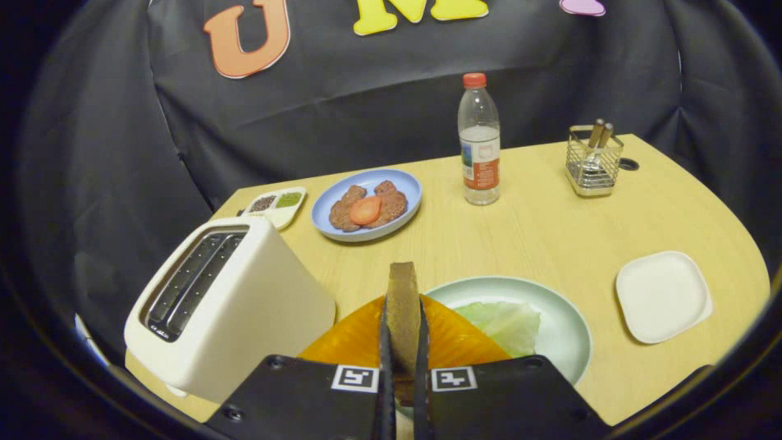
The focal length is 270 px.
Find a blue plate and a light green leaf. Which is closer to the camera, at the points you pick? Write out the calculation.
Blue plate: at (406, 185), depth ≈ 51.7 cm
Light green leaf: at (503, 325), depth ≈ 21.7 cm
Comparison: 21.7 < 51.7
Closer: light green leaf
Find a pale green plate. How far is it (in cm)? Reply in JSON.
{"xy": [568, 328], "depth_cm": 18.8}
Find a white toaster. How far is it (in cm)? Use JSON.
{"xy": [229, 308], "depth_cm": 12.5}
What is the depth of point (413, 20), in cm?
57.1
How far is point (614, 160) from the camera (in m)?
0.341
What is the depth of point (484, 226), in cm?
39.2
